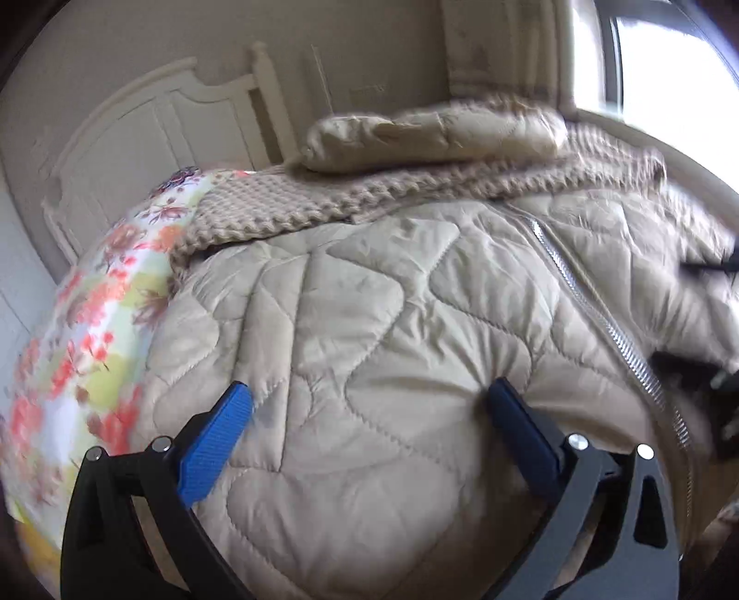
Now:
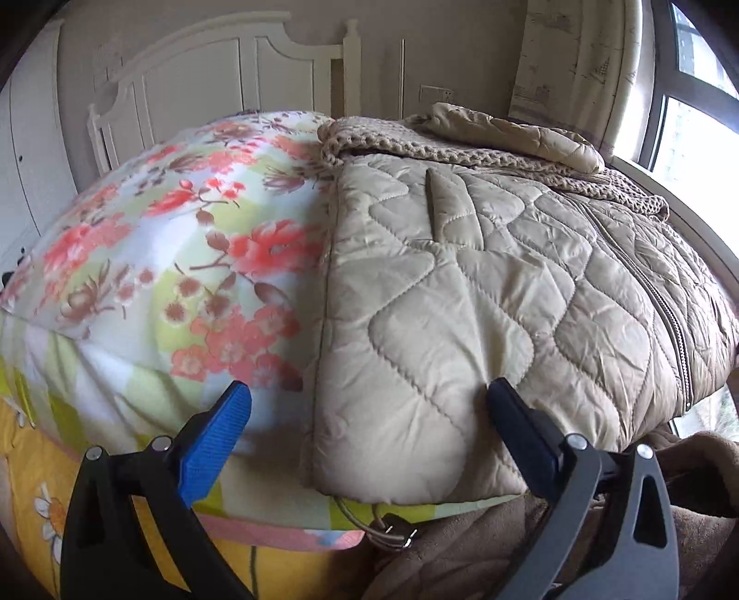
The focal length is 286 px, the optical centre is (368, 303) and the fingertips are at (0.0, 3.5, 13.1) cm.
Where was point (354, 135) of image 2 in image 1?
[187, 237]
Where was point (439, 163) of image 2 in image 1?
[296, 233]
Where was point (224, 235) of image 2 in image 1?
[98, 414]
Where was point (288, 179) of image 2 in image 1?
[159, 301]
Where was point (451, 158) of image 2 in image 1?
[313, 219]
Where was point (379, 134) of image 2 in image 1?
[214, 224]
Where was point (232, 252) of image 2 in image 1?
[105, 435]
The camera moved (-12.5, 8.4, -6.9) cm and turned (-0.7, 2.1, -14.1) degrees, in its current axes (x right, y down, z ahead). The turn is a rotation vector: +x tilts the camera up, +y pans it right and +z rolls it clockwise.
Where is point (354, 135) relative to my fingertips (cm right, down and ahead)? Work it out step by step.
In image 1: (187, 237)
Lens distortion: too large to triangulate
Estimated depth ≈ 26.6 cm
Right of the camera ≈ -1.5 cm
Down from the camera ≈ -18.0 cm
From the fingertips = (right, down, depth) − fingertips = (-1.5, -18.0, 26.6) − (0.0, 3.5, 13.1) = (-1.5, -21.5, 13.5) cm
Is that point where the fingertips would close? no
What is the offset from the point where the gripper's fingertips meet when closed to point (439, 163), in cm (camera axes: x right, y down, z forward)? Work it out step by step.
In image 1: (296, 233)
Lens distortion: too large to triangulate
Estimated depth ≈ 27.2 cm
Right of the camera ≈ 7.6 cm
Down from the camera ≈ -15.0 cm
From the fingertips = (right, down, depth) − fingertips = (7.6, -15.0, 27.2) − (0.0, 3.5, 13.1) = (7.6, -18.5, 14.1) cm
Is that point where the fingertips would close? no
